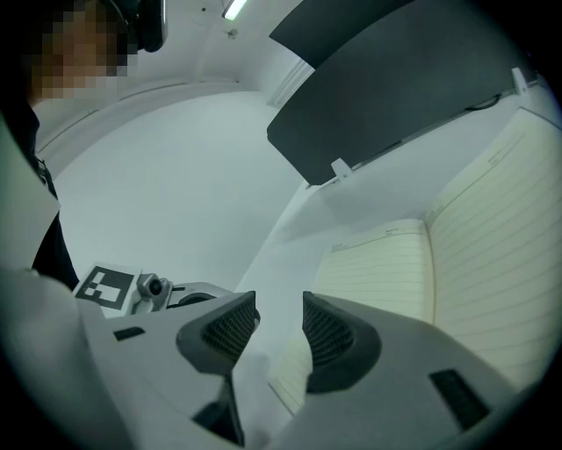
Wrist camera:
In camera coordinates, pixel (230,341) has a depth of 66 millimeters.
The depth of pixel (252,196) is 612 millimeters.
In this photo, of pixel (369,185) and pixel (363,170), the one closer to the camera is pixel (369,185).
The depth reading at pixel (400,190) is 167 millimeters.
